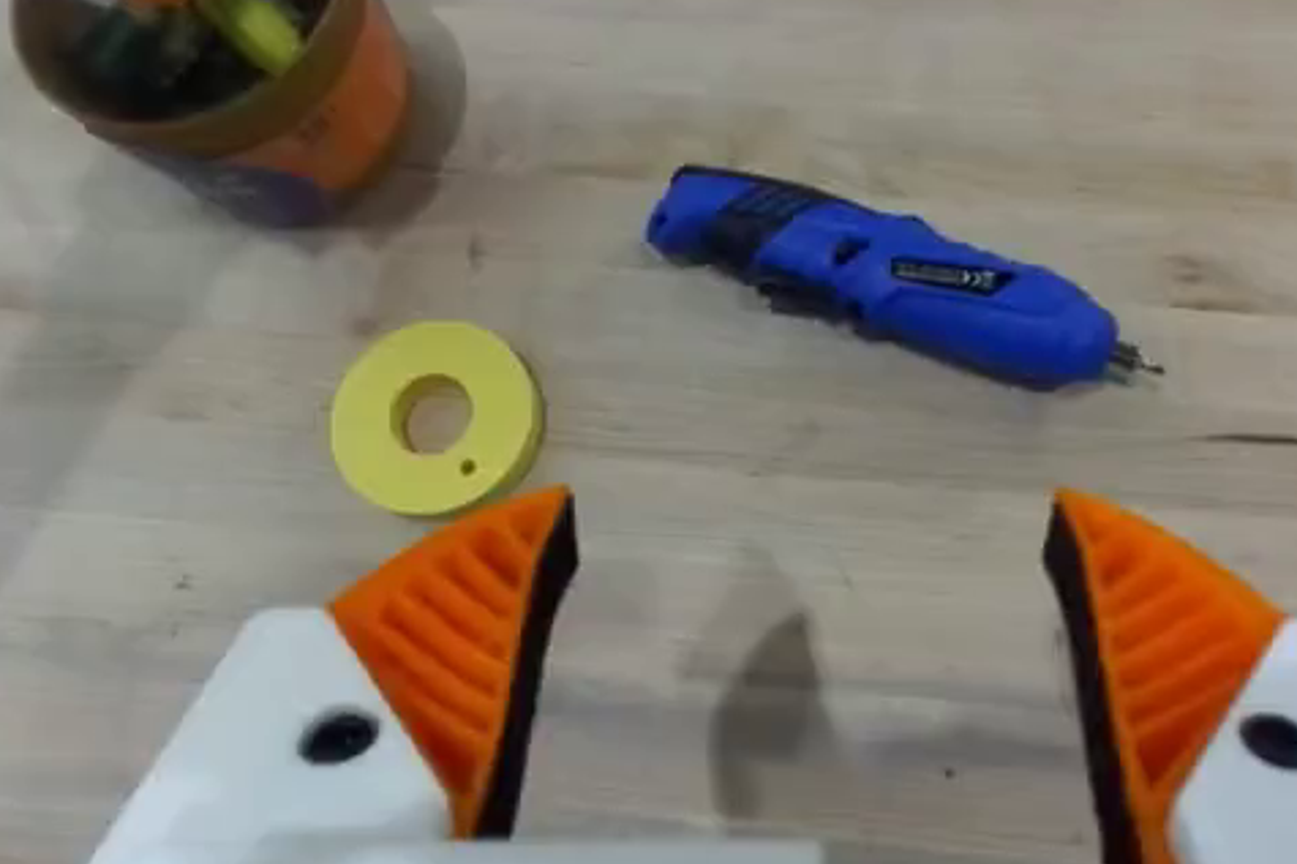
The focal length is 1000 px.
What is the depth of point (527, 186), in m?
0.48
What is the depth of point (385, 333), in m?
0.46
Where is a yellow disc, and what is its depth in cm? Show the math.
Pixel: (418, 483)
Edge pixels: (336, 462), (526, 374)
Span in the image = √((526 - 336)² + (462 - 374)²) = 209 px
True span ≈ 9.0 cm
Depth = focal length × true span / span in the image = 1000 × 9.0 / 209 = 43.1 cm
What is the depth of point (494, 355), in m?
0.44
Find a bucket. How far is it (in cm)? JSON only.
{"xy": [276, 153], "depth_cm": 41.5}
